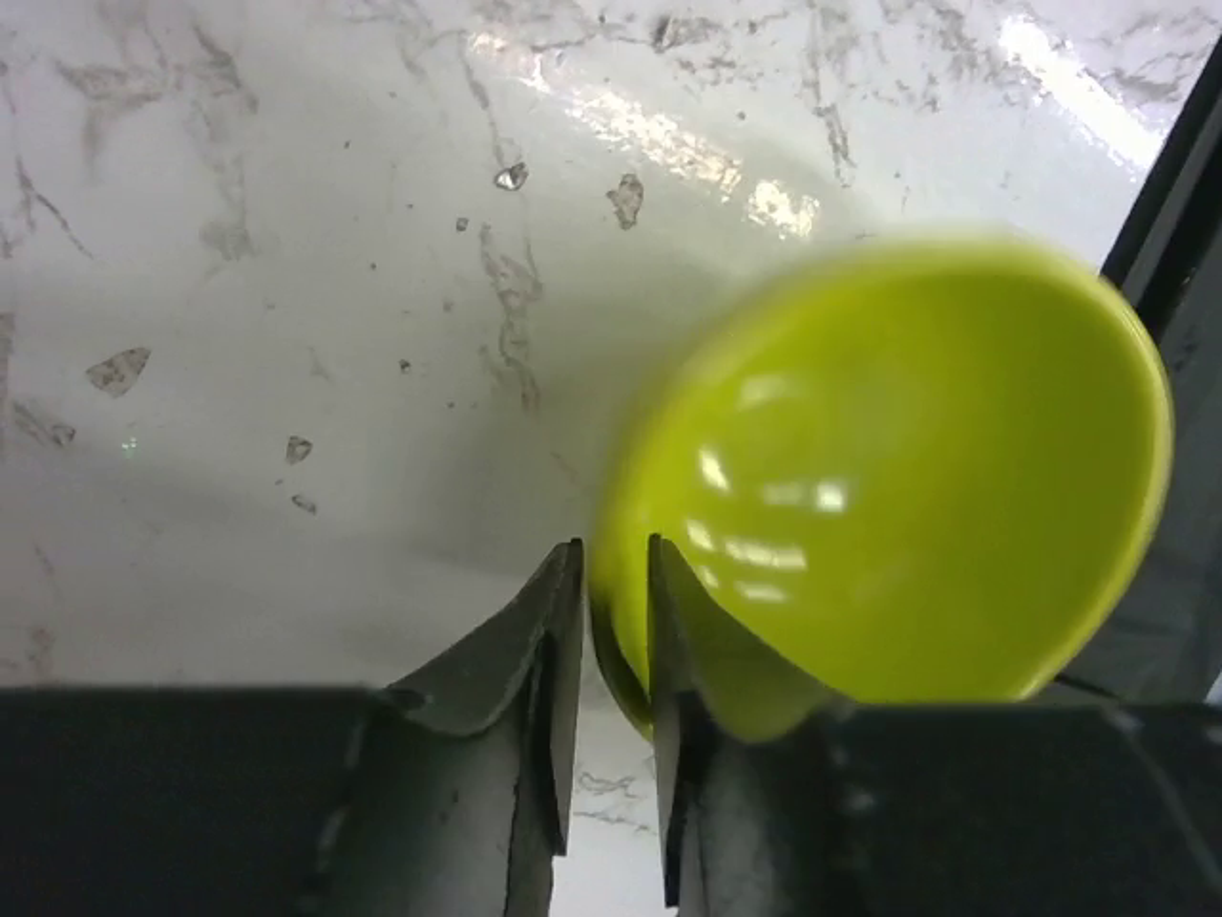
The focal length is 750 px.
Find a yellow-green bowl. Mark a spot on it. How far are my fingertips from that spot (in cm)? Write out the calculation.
Where the fingertips would meet: pixel (613, 555), depth ~ 14.9 cm
Yellow-green bowl: pixel (905, 467), depth ~ 18.8 cm
Forward = object depth - fingertip depth = 18.8 - 14.9 = 3.9 cm
Right of the fingertips ~ 7.3 cm
Down from the fingertips ~ -1.7 cm
Straight-line distance = sqrt(forward**2 + right**2 + down**2) = sqrt(3.9**2 + 7.3**2 + (-1.7)**2) = 8.4 cm
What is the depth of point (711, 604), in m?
0.107
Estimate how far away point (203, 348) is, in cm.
14.0
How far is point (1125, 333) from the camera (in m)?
0.160
